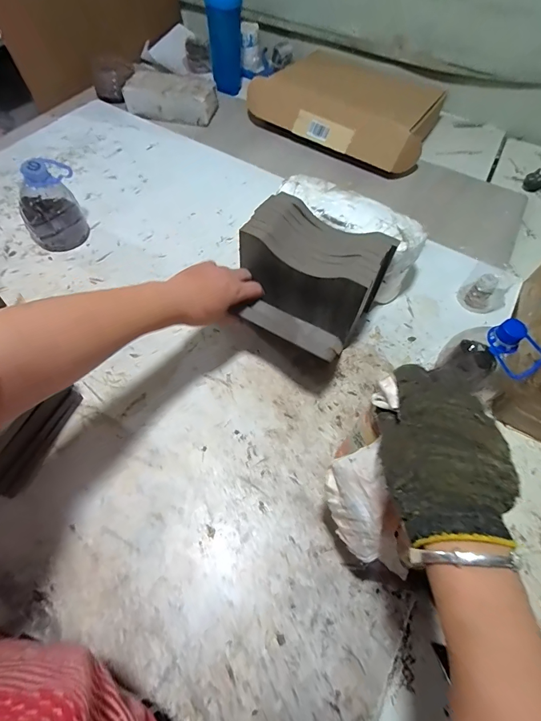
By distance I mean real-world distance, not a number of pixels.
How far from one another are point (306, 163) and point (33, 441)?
85.7cm

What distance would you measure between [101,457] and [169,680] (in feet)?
0.827

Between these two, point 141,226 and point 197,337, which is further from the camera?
point 141,226

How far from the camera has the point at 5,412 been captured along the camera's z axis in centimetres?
25.9

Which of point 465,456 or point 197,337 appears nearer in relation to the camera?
point 465,456

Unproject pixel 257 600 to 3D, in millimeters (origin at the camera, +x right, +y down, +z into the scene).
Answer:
(-14, 266, 412)

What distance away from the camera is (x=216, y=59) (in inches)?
39.38

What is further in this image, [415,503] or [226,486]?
[226,486]

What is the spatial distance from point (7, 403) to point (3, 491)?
0.868 ft

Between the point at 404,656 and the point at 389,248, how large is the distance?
19.38 inches

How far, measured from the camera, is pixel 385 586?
16.95 inches

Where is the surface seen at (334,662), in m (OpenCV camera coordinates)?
(0.066, 0.313, 0.385)

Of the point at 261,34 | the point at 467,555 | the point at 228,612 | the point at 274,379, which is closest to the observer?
the point at 467,555

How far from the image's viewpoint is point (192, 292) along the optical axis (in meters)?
0.415

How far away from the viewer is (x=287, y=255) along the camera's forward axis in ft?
1.682

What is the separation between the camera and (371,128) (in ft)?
2.613

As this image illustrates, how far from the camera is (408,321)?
63.6 centimetres

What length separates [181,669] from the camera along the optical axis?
0.374m

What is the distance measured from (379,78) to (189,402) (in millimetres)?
1014

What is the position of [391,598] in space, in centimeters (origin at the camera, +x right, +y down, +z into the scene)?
(13.8, 27.1, 42.4)

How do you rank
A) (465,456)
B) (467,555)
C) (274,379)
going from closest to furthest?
(467,555)
(465,456)
(274,379)

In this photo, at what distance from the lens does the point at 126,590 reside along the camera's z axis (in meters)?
0.407

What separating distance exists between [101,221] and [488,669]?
82.4 cm
